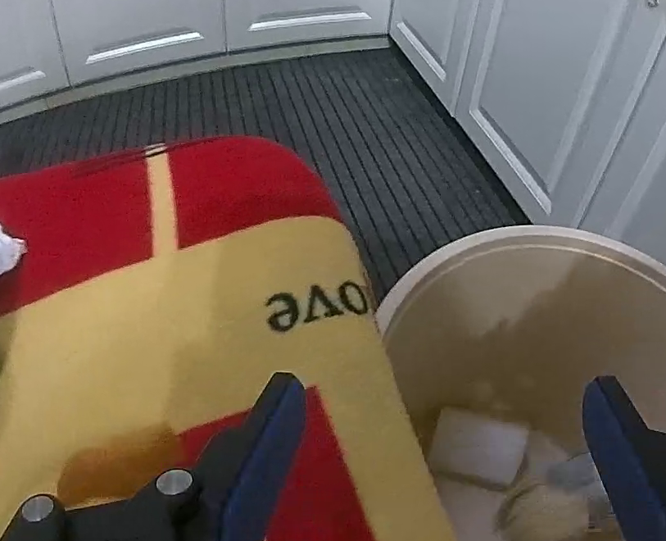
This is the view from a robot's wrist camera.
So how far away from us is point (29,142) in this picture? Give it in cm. 114.0 cm.
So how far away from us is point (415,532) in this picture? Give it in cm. 15.1 cm.
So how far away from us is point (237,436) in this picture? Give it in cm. 9.5 cm.
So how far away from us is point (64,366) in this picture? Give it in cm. 18.6 cm.
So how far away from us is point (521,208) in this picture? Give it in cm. 96.5 cm.
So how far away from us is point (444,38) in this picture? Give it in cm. 103.4 cm.
